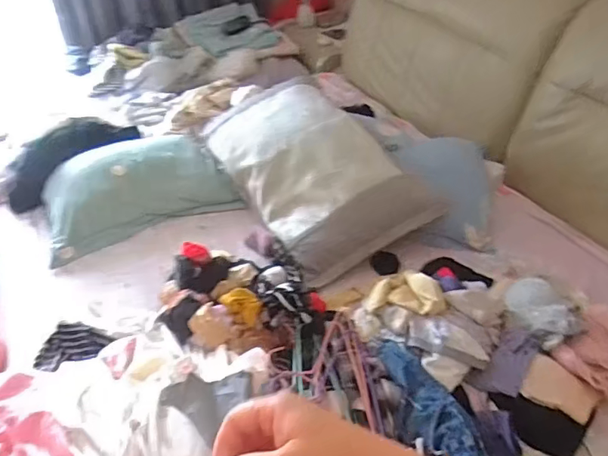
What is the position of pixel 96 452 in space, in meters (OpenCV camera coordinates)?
(-0.325, 0.352, 0.800)

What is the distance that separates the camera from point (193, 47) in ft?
7.389

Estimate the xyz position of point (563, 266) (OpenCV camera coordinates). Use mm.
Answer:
(736, 108, 1447)

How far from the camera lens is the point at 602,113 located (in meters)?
1.363

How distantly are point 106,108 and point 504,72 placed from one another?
1463 millimetres

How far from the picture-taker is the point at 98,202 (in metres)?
1.406

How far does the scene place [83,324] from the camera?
1.162 metres

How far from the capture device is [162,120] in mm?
1822

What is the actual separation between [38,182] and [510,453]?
4.557ft

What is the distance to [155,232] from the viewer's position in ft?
4.716

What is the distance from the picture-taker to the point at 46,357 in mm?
1098

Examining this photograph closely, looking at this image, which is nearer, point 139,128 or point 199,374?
point 199,374

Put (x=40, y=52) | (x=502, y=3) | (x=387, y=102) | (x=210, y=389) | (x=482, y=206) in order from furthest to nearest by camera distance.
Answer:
(x=40, y=52), (x=387, y=102), (x=502, y=3), (x=482, y=206), (x=210, y=389)

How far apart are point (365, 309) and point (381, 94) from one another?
3.836 ft

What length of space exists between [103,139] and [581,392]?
1.573 m

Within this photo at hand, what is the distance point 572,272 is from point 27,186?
1.570 metres

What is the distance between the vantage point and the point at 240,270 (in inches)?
48.52

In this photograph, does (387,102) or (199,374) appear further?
(387,102)

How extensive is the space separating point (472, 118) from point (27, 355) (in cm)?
151.5

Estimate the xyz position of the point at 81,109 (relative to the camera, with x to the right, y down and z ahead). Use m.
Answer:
(-0.889, -0.476, 2.047)

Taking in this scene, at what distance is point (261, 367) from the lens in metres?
0.946

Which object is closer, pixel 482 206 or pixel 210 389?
pixel 210 389

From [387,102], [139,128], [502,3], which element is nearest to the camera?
[502,3]
